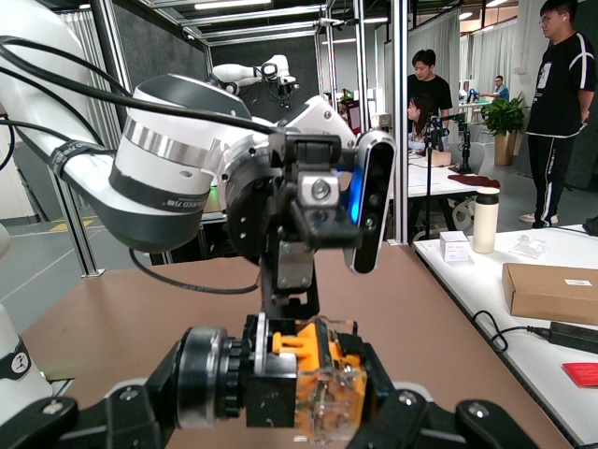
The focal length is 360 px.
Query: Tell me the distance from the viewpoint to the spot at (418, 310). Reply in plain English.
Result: The spot at (418, 310) appears at a camera distance of 918 millimetres.
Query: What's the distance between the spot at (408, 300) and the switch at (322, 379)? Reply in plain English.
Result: Going straight from the spot at (408, 300) to the switch at (322, 379) covers 901 millimetres.
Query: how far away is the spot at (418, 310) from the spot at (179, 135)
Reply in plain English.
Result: Measured in 3D, the distance from the spot at (179, 135) to the spot at (418, 310) is 795 millimetres.
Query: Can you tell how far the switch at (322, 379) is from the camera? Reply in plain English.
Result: In this image, the depth of the switch at (322, 379) is roughly 119 millimetres.
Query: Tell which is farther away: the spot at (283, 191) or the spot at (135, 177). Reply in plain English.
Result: Given the spot at (283, 191) and the spot at (135, 177), the farther one from the lens is the spot at (135, 177).
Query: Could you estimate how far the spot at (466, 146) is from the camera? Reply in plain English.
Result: The camera is separated from the spot at (466, 146) by 2221 millimetres.
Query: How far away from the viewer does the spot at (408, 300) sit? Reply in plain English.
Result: The image puts the spot at (408, 300) at a depth of 963 millimetres.
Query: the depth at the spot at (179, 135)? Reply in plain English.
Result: The camera depth at the spot at (179, 135) is 291 millimetres.
